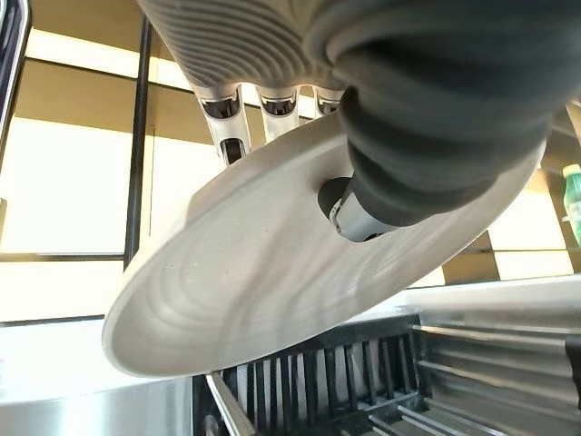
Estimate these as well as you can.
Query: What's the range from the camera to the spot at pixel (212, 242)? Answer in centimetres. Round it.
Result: It's roughly 13 centimetres from the lens.
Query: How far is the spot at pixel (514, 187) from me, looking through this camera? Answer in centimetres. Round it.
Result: Depth: 17 centimetres.
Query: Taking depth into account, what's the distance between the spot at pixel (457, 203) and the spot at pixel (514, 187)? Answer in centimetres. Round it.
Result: ~14 centimetres
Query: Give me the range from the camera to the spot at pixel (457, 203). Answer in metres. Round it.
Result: Roughly 0.07 metres.
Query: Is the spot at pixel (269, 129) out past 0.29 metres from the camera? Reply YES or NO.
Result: NO
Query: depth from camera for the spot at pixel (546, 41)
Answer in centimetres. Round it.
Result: It's about 4 centimetres away.
